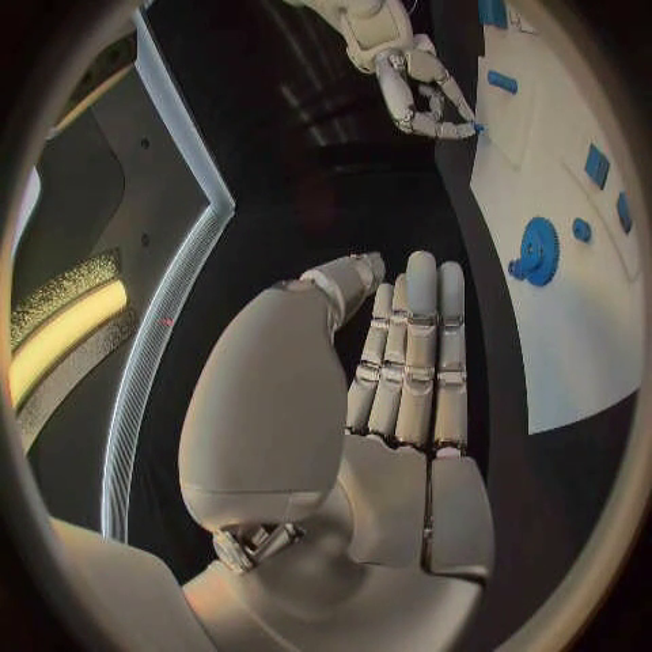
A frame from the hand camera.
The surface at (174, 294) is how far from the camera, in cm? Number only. 99.9
